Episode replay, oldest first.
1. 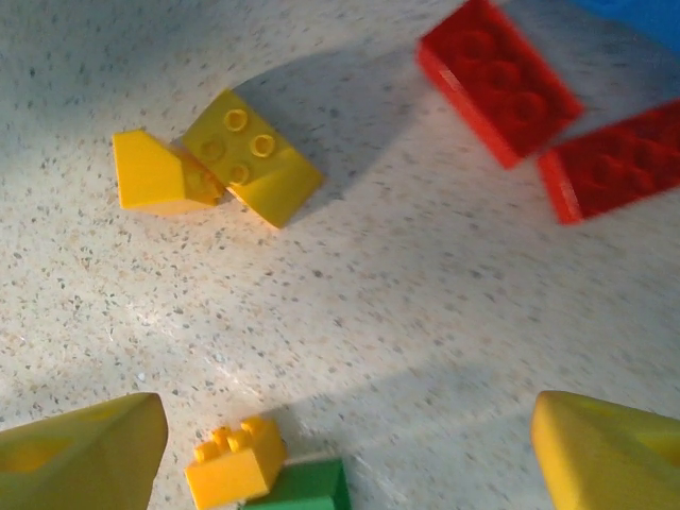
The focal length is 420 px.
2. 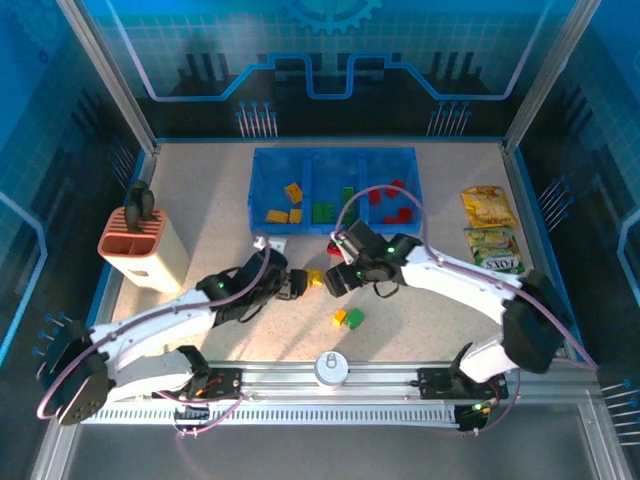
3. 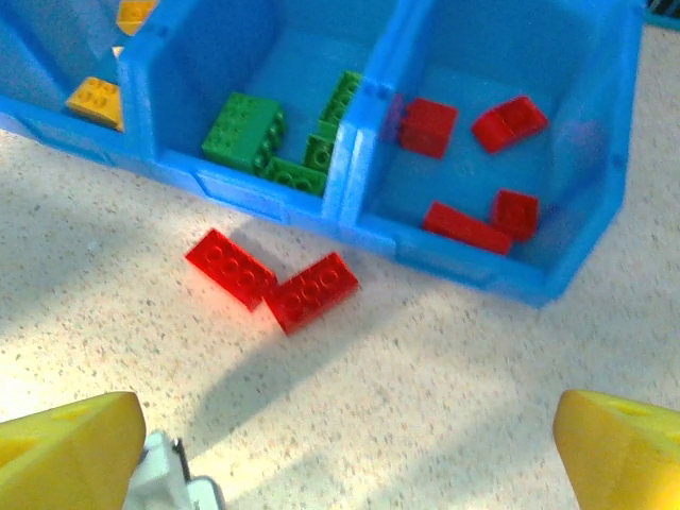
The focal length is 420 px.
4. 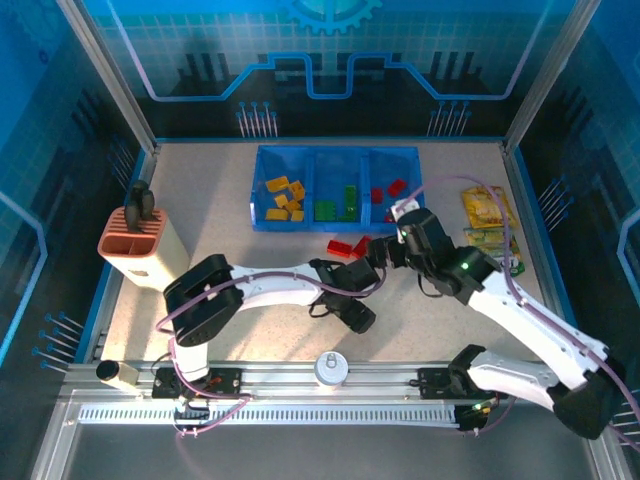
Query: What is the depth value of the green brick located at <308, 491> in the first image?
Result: The depth is 169 millimeters.
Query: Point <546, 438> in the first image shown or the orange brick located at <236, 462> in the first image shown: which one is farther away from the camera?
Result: the orange brick located at <236, 462> in the first image shown
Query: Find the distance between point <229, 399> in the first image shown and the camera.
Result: Point <229, 399> in the first image shown sits about 198 millimeters away.
